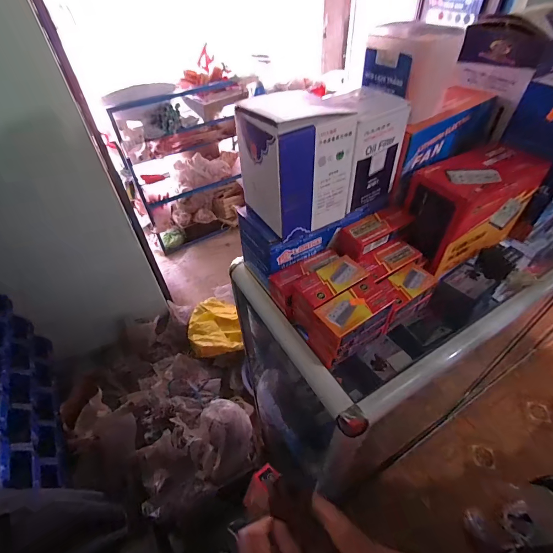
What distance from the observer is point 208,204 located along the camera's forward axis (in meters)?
2.541

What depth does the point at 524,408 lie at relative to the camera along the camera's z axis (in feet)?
5.204

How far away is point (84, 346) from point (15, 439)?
0.623 m

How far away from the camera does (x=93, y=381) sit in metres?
1.472

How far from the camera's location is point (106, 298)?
5.259ft

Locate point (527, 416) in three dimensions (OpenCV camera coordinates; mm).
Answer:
(1251, 694, 1578)

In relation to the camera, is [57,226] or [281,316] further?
[57,226]

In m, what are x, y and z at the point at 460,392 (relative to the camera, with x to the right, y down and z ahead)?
(0.837, 0.529, 1.442)

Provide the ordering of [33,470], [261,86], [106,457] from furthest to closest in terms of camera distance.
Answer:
[261,86]
[106,457]
[33,470]

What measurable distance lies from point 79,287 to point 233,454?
104.2 centimetres

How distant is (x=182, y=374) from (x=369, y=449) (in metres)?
1.009

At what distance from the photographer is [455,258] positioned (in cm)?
59.1

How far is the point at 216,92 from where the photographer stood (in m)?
2.035

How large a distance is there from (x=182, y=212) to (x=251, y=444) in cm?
178.4

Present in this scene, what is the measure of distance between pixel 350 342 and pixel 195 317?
1378 millimetres

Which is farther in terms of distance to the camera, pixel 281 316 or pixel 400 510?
pixel 400 510

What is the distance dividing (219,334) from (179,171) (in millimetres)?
1489

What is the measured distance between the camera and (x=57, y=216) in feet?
4.419

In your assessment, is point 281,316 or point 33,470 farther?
point 33,470

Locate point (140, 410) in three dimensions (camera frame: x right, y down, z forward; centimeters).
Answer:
(-60.6, 59.6, 141.0)

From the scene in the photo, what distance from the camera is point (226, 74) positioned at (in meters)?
2.009

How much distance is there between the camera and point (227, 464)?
4.051 ft

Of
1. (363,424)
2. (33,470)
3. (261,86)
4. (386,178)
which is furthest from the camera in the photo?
(261,86)
